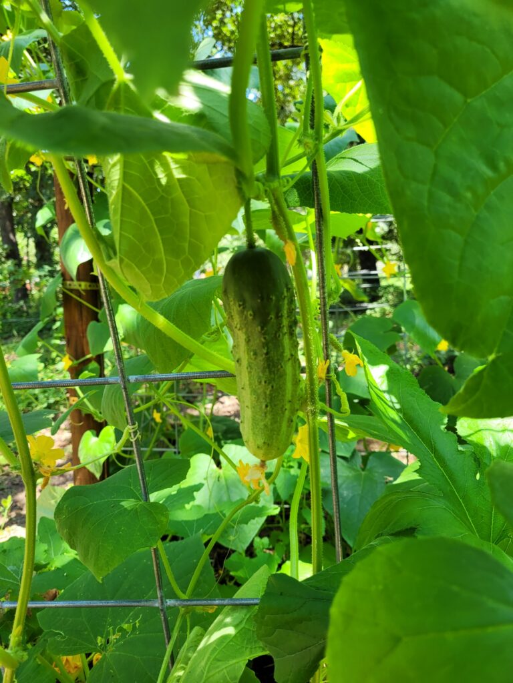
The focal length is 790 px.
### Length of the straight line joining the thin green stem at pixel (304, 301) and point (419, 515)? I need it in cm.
From the thin green stem at pixel (304, 301) to point (419, 515) it is 20.4 cm.

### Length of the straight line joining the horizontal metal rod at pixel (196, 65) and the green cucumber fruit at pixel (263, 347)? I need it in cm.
From the horizontal metal rod at pixel (196, 65) to the green cucumber fruit at pixel (263, 347) it is 19.2 cm.

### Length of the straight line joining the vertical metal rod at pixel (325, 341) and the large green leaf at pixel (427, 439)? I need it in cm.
From the vertical metal rod at pixel (325, 341) to the large green leaf at pixel (427, 439) it is 13.0 cm.

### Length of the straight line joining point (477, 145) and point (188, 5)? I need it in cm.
From point (477, 145) to point (188, 5) it is 14.5 cm.

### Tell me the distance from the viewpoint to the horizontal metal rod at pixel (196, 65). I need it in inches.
In this image, the depth of the horizontal metal rod at pixel (196, 65) is roughly 20.1 in.

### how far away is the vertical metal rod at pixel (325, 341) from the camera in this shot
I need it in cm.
The depth of the vertical metal rod at pixel (325, 341) is 57.0 cm.

